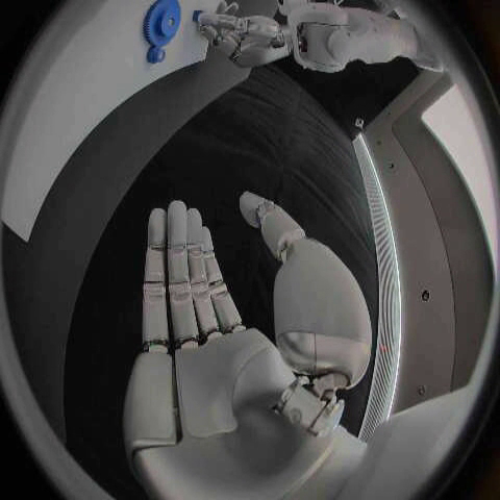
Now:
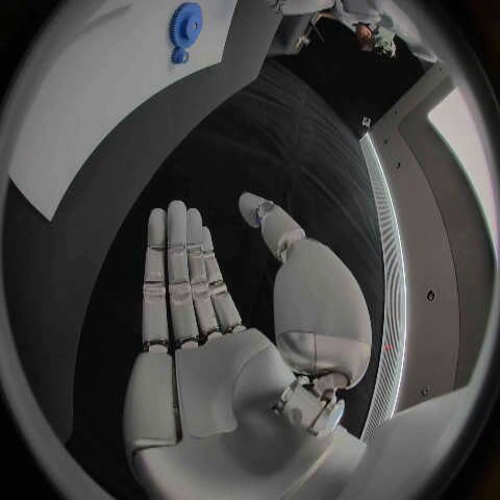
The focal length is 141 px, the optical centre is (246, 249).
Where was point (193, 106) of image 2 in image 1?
[177, 106]
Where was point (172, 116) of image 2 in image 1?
[154, 117]
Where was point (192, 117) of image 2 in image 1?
[176, 117]
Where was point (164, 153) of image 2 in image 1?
[146, 156]
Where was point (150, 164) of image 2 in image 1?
[131, 168]
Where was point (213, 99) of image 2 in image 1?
[199, 98]
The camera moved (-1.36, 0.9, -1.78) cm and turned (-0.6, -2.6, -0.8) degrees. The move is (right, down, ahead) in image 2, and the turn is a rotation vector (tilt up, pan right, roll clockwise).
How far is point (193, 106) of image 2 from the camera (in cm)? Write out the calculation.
Same point in image 1: (177, 106)
Lens distortion: too large to triangulate
Estimated depth ~ 24.8 cm
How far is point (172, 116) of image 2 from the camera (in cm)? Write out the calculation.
Same point in image 1: (154, 117)
Lens distortion: too large to triangulate
Estimated depth ~ 20.4 cm
